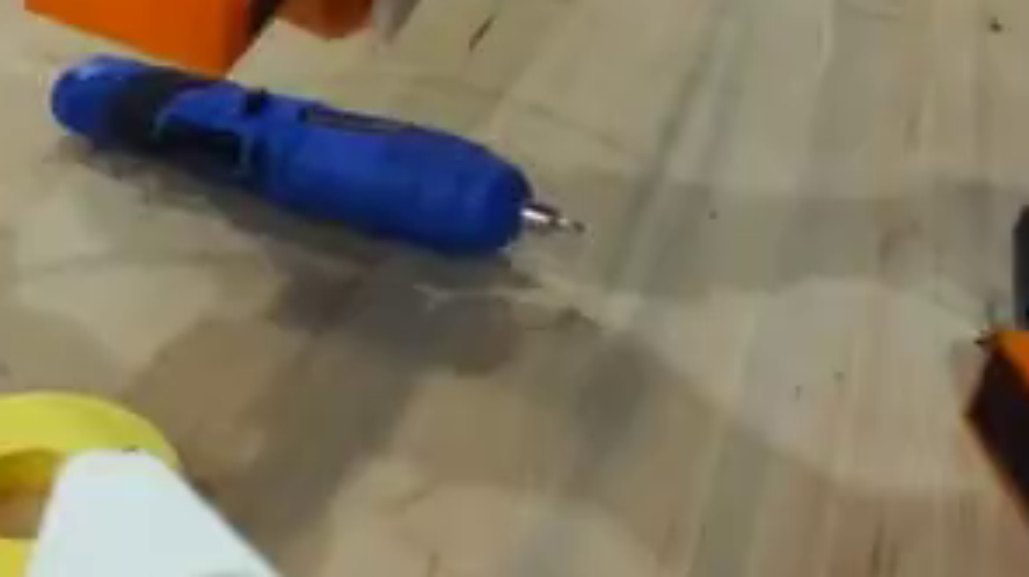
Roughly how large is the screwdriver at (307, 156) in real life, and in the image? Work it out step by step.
Physical size: about 22.9 cm
Endpoints: (52, 90), (580, 228)
Size in pixels = sqrt((580 - 52)^2 + (228 - 90)^2) = 546 px
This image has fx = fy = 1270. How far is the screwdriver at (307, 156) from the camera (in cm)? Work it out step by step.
Depth = focal length * physical size / size in pixels = 1270 * 22.9 / 546 = 53.3 cm
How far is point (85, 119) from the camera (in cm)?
53.1
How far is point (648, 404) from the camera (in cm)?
44.5
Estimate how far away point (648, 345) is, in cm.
47.2
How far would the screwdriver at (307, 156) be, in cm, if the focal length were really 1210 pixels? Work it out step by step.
Depth = focal length * physical size / size in pixels = 1210 * 22.9 / 546 = 50.7 cm
